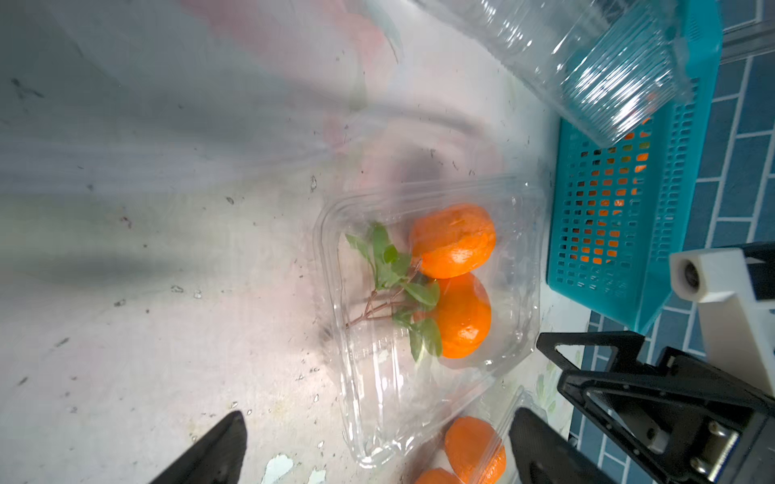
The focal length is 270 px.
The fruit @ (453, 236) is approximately 2in in width.
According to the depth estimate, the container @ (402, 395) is 9in from the camera.
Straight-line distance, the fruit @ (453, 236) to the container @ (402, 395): 5in.
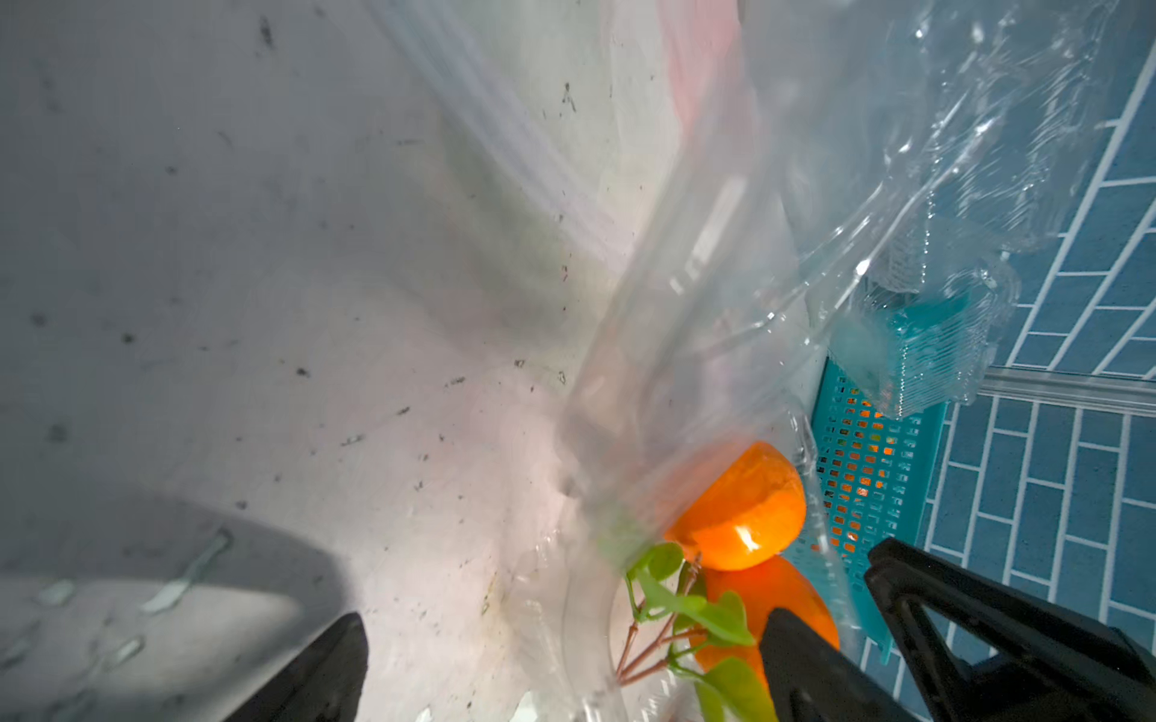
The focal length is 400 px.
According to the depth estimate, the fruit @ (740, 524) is 6in from the camera.
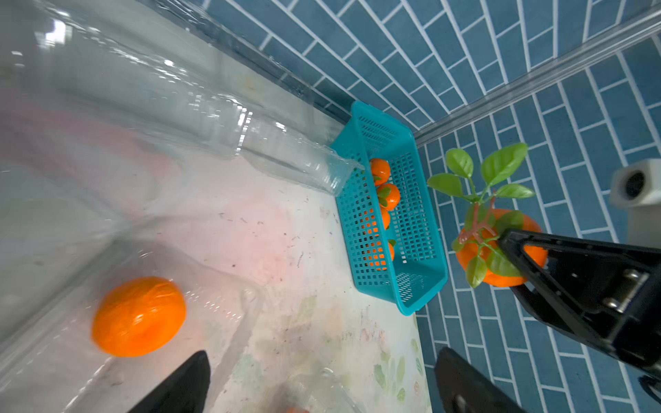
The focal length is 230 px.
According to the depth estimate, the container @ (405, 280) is 20in from the camera.
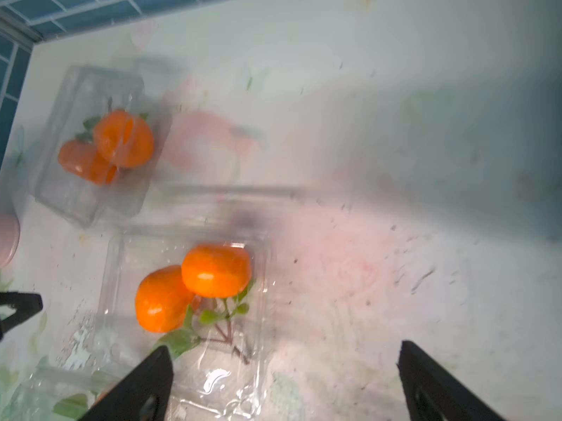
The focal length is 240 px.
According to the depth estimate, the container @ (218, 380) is 10in from the camera.
